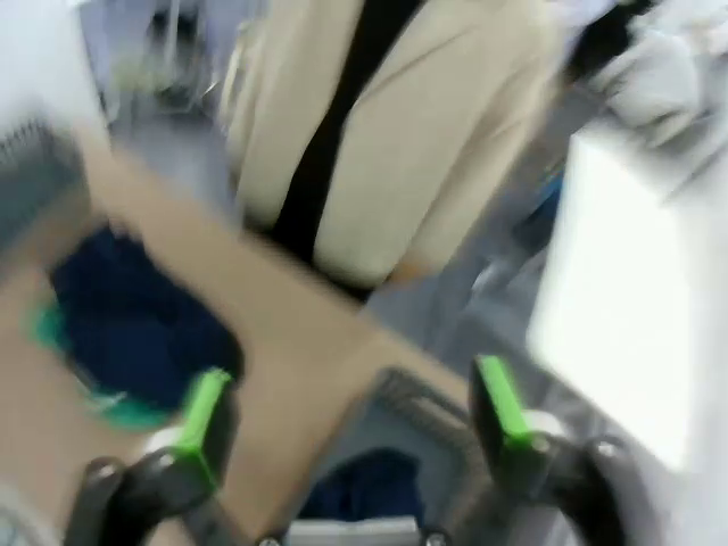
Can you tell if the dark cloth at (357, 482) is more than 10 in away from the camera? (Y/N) Y.
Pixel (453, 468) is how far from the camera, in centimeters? 59.8 cm.
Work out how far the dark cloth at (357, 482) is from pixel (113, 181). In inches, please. 25.9 in.
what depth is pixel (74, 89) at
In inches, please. 50.6 in.
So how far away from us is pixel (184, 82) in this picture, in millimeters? 1984 mm.
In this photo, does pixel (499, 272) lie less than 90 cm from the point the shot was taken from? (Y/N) N.
